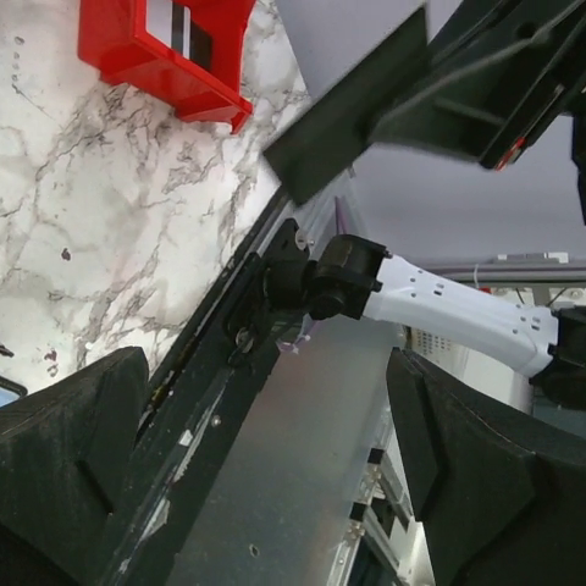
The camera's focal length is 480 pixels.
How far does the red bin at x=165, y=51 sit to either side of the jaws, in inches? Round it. 3 inches left.
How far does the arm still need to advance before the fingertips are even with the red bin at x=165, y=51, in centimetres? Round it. Approximately 29 centimetres.
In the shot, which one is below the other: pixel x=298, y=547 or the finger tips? Pixel x=298, y=547.
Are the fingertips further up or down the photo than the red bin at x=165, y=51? Down.
